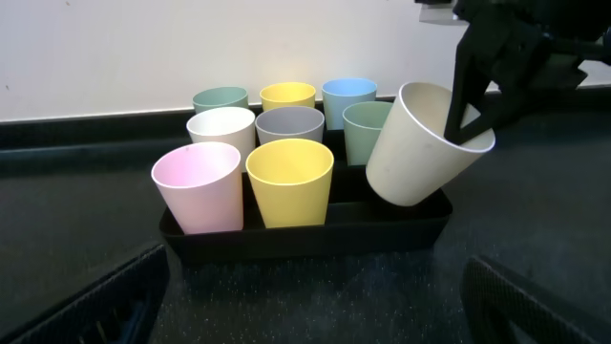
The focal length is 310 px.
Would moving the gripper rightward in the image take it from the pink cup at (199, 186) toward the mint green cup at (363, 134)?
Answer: yes
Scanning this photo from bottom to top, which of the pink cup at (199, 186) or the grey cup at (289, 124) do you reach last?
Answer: the grey cup
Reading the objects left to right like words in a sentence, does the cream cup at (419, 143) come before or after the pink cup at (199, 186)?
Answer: after
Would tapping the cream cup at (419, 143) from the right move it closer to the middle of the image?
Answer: yes
